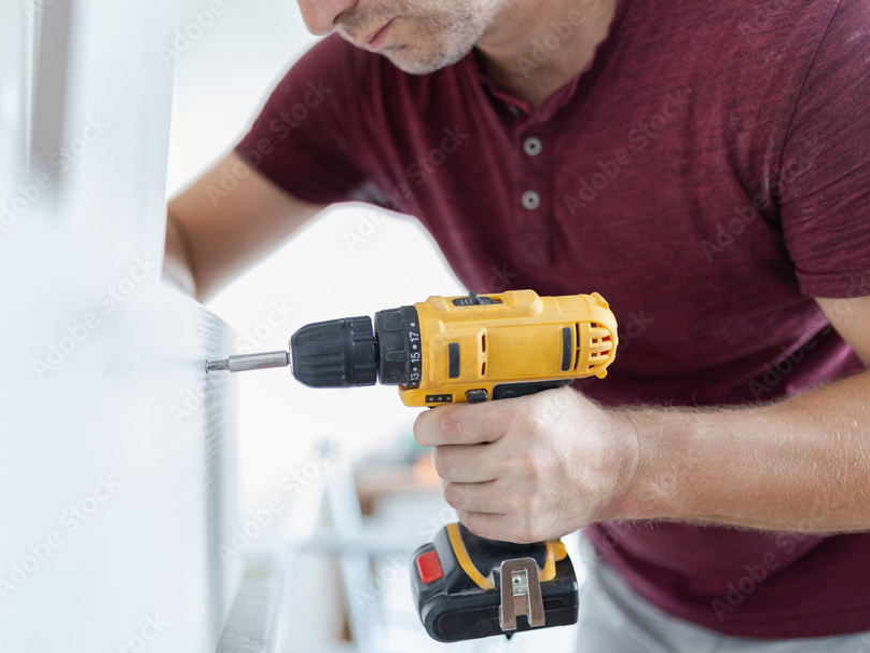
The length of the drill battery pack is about 10.2 cm.
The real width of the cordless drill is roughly 19.0 cm.
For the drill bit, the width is 0.8 cm.
